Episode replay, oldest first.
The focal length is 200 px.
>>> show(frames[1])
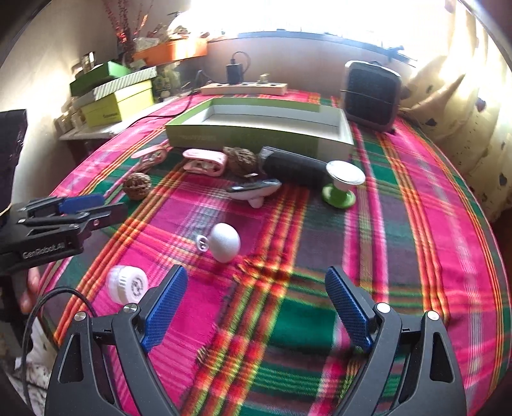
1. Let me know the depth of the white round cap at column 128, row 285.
about 0.096 m
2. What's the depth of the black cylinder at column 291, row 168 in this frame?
about 0.178 m
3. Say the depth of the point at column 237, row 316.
about 0.107 m
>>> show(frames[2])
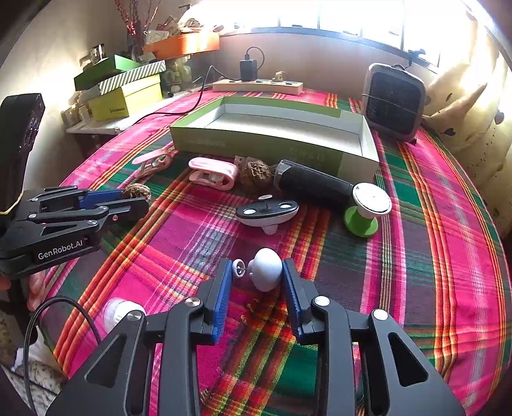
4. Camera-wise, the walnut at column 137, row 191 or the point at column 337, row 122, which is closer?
the walnut at column 137, row 191
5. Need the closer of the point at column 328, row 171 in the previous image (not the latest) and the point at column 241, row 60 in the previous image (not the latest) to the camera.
the point at column 328, row 171 in the previous image (not the latest)
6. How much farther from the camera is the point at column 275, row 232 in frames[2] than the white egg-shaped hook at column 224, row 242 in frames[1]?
0.026 m
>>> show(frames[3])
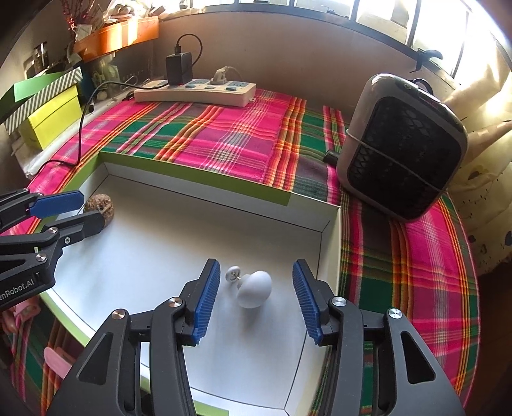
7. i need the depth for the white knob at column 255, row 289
about 0.107 m
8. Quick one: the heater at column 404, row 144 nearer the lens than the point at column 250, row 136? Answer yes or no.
yes
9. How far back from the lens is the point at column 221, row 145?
about 0.221 m
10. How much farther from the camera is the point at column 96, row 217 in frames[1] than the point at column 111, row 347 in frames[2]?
0.077 m
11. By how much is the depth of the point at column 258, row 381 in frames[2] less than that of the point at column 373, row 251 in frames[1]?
0.056 m
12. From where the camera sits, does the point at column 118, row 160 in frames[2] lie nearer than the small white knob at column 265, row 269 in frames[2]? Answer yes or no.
no
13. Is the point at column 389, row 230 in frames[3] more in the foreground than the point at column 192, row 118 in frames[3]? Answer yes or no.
yes
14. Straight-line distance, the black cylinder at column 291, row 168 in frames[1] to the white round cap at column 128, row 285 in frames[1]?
about 0.162 m
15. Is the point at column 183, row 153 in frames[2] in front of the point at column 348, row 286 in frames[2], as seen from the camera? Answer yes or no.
no
